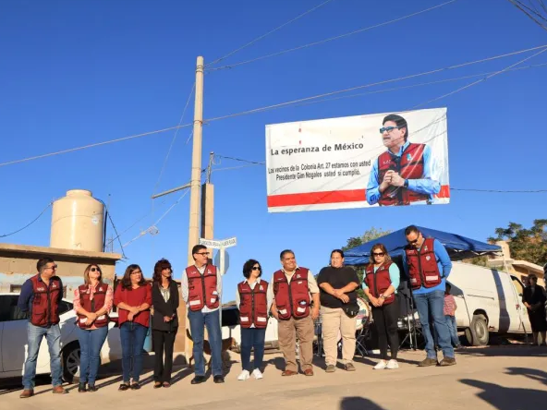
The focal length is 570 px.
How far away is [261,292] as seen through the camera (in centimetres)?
834

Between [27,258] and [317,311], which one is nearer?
[317,311]

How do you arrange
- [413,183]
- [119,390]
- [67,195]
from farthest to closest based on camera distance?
[67,195]
[413,183]
[119,390]

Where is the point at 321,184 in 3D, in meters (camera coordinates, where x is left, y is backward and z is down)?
(-1.15, -13.81, -0.50)

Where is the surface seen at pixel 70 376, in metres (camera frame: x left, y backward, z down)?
(3.36, -9.20, 2.84)

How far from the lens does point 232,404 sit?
5669 mm

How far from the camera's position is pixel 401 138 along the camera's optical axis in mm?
13619

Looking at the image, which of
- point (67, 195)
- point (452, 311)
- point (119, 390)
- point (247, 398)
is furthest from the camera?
point (67, 195)

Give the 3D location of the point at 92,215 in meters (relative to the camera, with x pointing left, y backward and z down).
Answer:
(5.93, -18.34, 0.35)

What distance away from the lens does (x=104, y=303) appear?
7.76 m

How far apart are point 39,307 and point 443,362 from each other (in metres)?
5.54

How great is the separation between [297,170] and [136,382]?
7510 millimetres

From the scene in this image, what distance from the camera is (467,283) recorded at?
13.4 metres

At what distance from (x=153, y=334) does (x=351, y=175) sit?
715cm

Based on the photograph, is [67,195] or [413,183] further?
[67,195]

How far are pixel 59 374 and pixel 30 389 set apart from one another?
417 millimetres

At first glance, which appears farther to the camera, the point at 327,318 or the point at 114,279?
the point at 114,279

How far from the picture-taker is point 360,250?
1326 centimetres

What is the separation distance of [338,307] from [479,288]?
6.59 m

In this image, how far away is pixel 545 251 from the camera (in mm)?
35550

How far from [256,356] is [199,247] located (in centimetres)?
184

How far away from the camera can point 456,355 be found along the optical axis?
31.2ft

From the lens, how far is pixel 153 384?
8.13 m
